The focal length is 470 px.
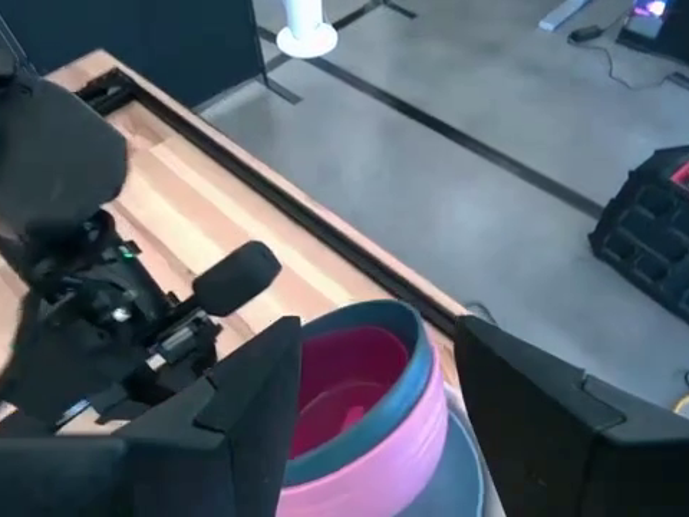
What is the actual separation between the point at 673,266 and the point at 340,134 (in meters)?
1.273

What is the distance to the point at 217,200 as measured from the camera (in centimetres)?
65.9

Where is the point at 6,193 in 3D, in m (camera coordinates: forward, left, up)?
(0.191, 0.140, 0.027)

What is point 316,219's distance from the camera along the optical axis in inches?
24.38

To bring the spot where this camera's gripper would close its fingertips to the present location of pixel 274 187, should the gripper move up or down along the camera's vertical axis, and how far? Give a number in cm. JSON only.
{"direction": "up", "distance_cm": 11.8}

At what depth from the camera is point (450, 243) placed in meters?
1.619

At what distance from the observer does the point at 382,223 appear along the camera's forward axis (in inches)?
66.32

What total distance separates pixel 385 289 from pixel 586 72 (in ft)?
6.877

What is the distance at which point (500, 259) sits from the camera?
1573mm

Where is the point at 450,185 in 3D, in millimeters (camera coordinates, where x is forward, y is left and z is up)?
(1774, -399, 274)

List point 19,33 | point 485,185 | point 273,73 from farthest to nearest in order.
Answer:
point 273,73 → point 485,185 → point 19,33

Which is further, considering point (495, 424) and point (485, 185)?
point (485, 185)

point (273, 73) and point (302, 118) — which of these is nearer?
point (302, 118)

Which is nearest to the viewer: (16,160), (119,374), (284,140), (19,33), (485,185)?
(16,160)

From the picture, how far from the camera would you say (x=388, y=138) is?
194.1 cm

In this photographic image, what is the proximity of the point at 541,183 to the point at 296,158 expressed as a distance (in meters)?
0.955

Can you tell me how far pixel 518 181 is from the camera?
1766 mm

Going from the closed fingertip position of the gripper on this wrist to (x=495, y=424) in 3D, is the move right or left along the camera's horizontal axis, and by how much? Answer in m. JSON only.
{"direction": "right", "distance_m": 0.018}

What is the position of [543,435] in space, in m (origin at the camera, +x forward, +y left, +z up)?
(0.071, -0.030, -0.027)

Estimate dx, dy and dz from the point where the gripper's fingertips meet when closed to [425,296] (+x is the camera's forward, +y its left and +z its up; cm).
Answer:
(42.9, -8.3, -2.5)

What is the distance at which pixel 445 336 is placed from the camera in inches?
20.62

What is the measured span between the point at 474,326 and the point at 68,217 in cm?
18.2

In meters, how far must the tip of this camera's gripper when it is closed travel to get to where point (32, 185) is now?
0.173

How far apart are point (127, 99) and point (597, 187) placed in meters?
1.611

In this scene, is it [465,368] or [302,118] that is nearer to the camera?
[465,368]

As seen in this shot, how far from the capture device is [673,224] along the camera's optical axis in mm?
1265

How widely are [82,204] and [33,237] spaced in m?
0.027
